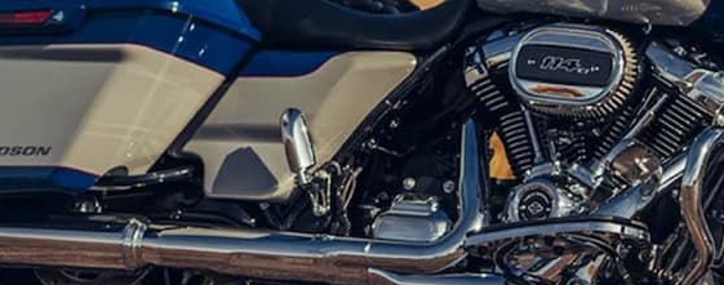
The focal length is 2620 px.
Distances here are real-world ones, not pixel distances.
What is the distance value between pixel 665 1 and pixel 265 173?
1.45 metres

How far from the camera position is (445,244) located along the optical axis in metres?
7.36

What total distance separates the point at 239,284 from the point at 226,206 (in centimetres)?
25

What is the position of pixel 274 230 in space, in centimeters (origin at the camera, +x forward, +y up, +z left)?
(793, -26, 26)

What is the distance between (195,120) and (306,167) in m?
0.56

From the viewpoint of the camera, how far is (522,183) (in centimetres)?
741

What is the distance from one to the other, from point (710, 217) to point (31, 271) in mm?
2461

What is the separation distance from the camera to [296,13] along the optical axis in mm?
8183

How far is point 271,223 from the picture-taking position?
26.3 ft

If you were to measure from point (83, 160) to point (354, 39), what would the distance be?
919 mm

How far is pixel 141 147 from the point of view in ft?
26.7

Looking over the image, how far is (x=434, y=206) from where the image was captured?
25.0 ft

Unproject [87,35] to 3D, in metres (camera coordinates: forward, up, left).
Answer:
(8.27, 0.34, 0.86)

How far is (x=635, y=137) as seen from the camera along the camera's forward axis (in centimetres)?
730

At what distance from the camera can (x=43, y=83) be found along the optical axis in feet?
27.1

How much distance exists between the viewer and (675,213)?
7.20 meters

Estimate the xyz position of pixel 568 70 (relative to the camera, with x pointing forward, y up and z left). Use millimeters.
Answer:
(7342, 203, -580)

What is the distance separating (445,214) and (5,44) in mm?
1661
